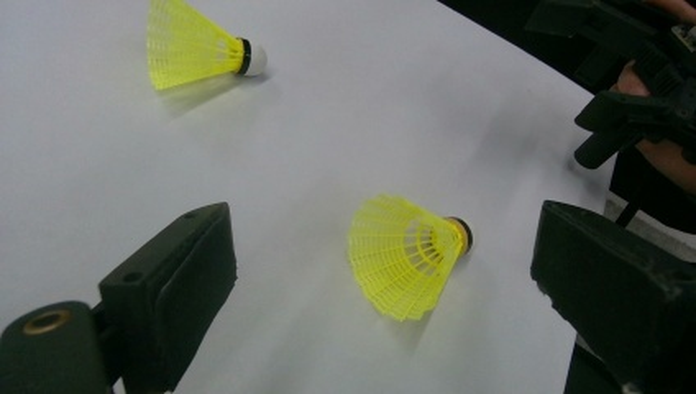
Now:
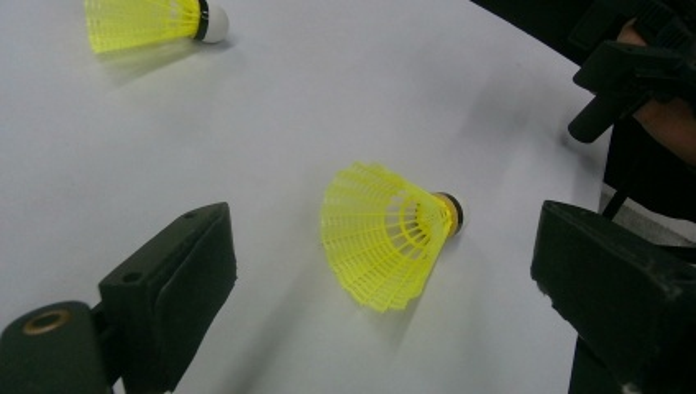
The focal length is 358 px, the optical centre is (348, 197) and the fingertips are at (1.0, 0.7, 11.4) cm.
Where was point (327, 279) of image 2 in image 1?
[352, 291]
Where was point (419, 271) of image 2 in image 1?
[433, 287]
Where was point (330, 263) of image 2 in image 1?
[356, 277]
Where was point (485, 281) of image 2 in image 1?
[490, 295]
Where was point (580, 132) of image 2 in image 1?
[585, 158]
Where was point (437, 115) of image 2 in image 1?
[451, 142]
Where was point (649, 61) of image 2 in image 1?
[640, 109]
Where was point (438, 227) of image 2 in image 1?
[450, 249]
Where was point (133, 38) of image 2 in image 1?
[186, 75]
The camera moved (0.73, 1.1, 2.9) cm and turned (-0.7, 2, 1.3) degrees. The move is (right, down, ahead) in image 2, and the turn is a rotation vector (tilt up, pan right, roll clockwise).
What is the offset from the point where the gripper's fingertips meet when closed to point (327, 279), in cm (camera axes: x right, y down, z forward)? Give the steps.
In image 1: (352, 291)
Lens distortion: small
With the camera's turn undone = (352, 291) rotated by (0.7, -2, -1.3) degrees = (342, 286)
Parallax in x = 342 - 327 = 15 px
Pixels from centre = 342 - 348 = -6 px
Depth = (focal length * move right - pixels from centre * move ahead) / parallax = (358 * 0.73 - (-6) * 2.9) / 15 = (261.34 - (-17.4)) / 15 = 278.74 / 15 = 18.6 cm
Right of the camera = (x - centre x) * depth / focal length = (327 - 348) * 18.6 / 358 = -1.1 cm
Down from the camera = (y - centre y) * depth / focal length = (279 - 197) * 18.6 / 358 = 4.3 cm
Offset = (right, down, depth) - fingertips = (-1.1, 4.3, 18.6) - (1.0, 0.7, 11.4) = (-2.1, 3.6, 7.2) cm
Would the fingertips close on that exact spot? no
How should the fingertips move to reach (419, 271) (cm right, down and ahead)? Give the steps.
In image 1: (433, 287)
Lens distortion: small
With the camera's turn undone = (433, 287) rotated by (0.7, -2, -1.3) degrees = (422, 280)
Parallax in y = 280 - 271 = 9 px, too small to triangulate
Depth ≈ 16.5 cm
Right of the camera = (x - centre x) * depth / focal length = (419 - 348) * 16.5 / 358 = 3.3 cm
Down from the camera = (y - centre y) * depth / focal length = (271 - 197) * 16.5 / 358 = 3.4 cm
Offset = (right, down, depth) - fingertips = (3.3, 3.4, 16.5) - (1.0, 0.7, 11.4) = (2.3, 2.7, 5.1) cm
Would the fingertips close on that exact spot? no
